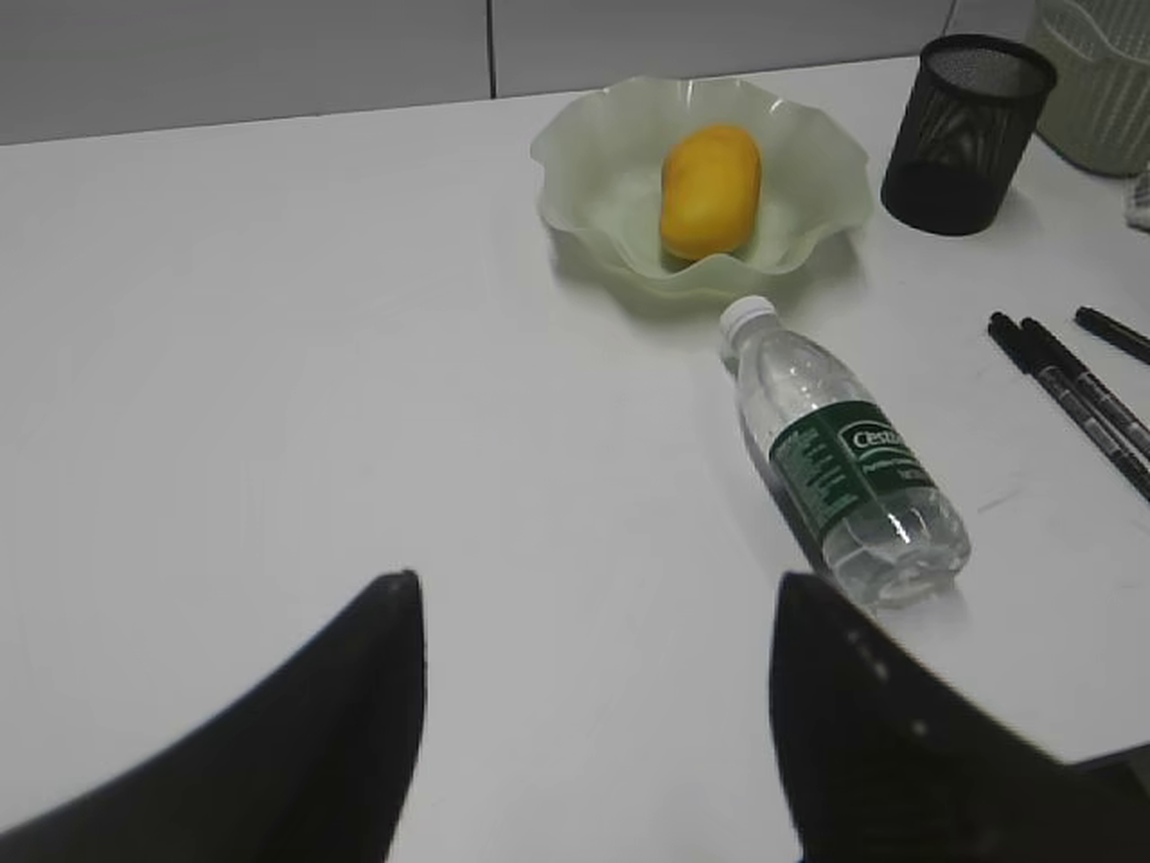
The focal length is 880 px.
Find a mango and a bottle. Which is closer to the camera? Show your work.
Mango: at (712, 171), depth ≈ 54.2 cm
Bottle: at (888, 531), depth ≈ 36.5 cm
Compare the depths: 36.5 < 54.2
Answer: bottle
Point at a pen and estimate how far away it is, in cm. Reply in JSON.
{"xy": [1028, 355], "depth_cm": 50.1}
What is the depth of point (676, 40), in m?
0.710
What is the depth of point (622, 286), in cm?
54.6
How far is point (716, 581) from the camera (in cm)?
40.4
